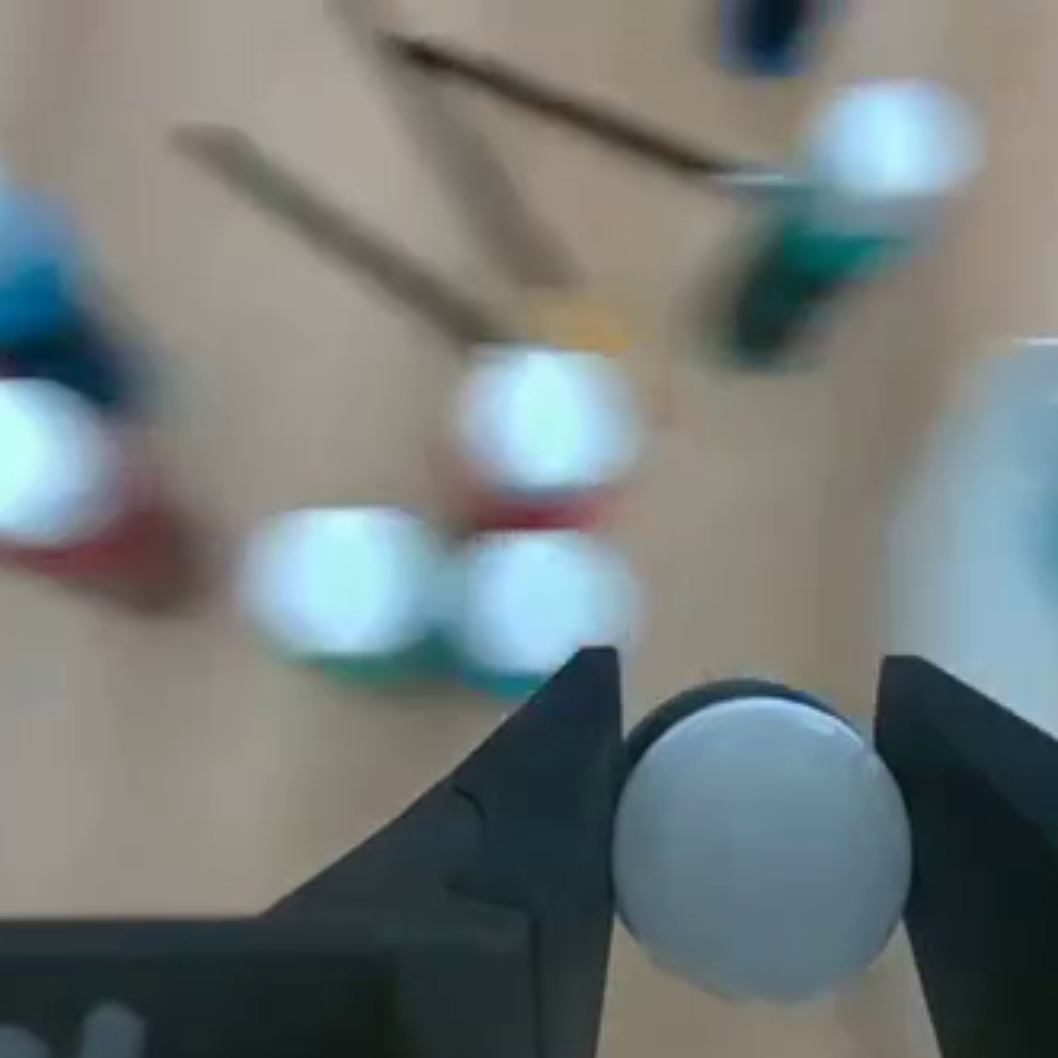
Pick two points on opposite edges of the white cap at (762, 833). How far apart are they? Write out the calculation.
Actual size: about 2.5 cm
Edges: (762, 698), (762, 998)
Apparent size = 998 - 698 = 300 px
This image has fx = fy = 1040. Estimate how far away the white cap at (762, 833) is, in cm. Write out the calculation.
Distance = focal length * actual size / apparent size = 1040 * 2.5 / 300 = 8.7 cm
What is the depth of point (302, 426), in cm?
28.1
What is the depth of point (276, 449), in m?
0.28
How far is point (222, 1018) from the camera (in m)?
0.04
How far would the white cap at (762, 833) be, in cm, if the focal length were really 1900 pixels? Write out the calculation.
Distance = focal length * actual size / apparent size = 1900 * 2.5 / 300 = 15.8 cm
